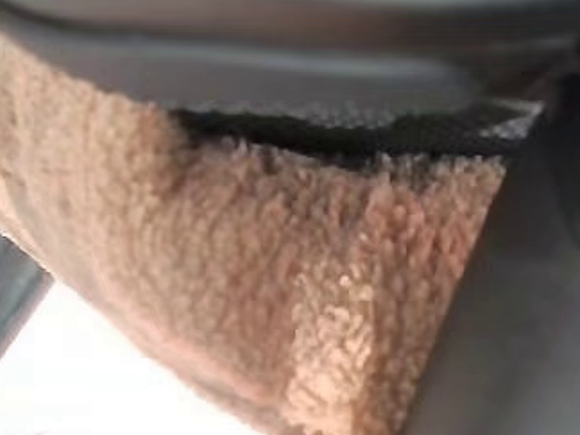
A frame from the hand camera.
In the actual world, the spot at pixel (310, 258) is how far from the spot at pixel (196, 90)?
Around 25mm, point to point.

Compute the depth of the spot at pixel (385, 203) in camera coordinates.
Roughly 75mm from the viewpoint.

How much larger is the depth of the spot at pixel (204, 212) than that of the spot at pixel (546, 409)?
The spot at pixel (204, 212) is farther by 23mm.

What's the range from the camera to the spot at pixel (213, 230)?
79mm, roughly.

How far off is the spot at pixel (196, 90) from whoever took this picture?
Close to 71mm.

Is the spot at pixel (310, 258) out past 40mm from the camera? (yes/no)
Yes.

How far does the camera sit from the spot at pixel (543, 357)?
About 56mm.

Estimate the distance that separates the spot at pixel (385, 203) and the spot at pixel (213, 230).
About 24mm apart.

